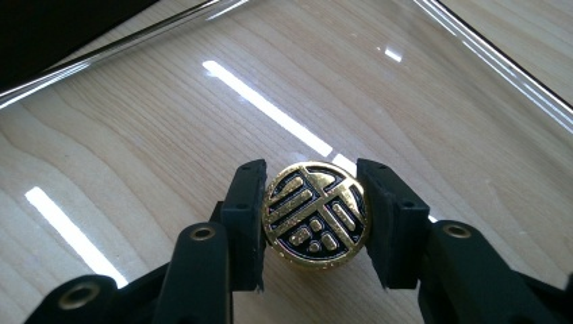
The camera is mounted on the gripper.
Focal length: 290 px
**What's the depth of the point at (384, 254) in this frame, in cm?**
7.6 cm

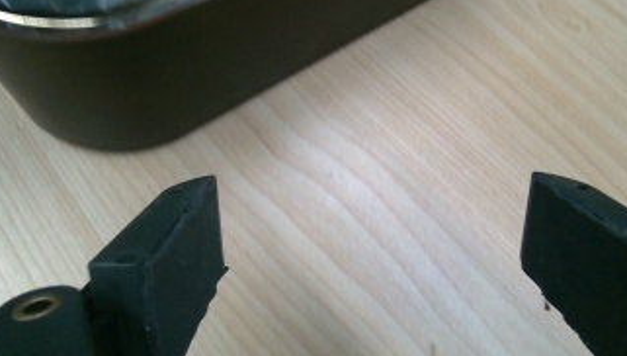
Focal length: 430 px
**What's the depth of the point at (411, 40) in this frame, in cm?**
21.3 cm

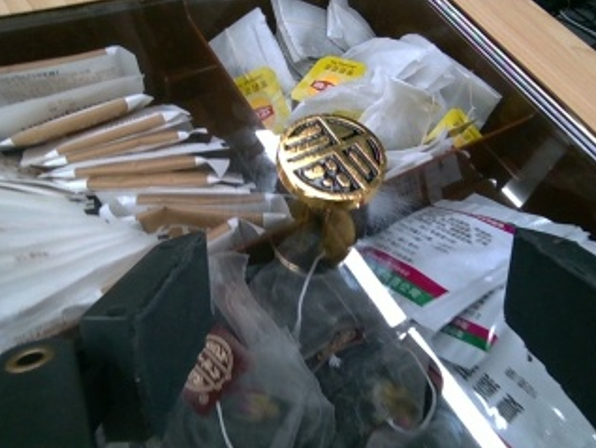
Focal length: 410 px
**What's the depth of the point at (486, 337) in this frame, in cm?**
13.2 cm

